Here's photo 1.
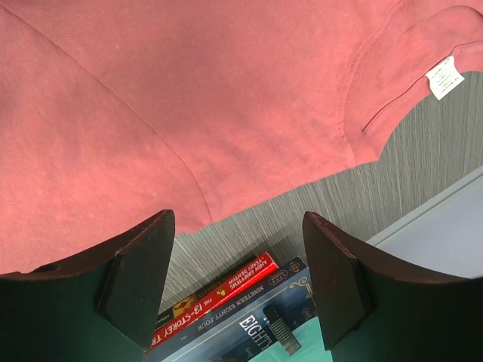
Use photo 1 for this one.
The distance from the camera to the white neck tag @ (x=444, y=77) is 253 mm.
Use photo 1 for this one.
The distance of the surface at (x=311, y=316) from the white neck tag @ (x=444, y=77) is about 244 mm.
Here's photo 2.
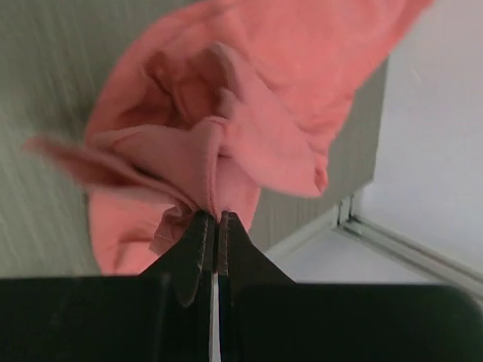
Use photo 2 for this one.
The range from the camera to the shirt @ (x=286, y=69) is 370 mm.
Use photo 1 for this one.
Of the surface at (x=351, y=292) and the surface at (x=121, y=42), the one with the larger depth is the surface at (x=121, y=42).
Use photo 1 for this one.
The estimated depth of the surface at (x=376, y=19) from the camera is 214 mm.
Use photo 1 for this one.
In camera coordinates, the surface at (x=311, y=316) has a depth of 276 mm.
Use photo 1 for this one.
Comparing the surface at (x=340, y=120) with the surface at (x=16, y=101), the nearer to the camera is the surface at (x=16, y=101).
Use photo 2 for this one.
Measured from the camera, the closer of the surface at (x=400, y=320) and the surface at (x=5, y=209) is the surface at (x=400, y=320).
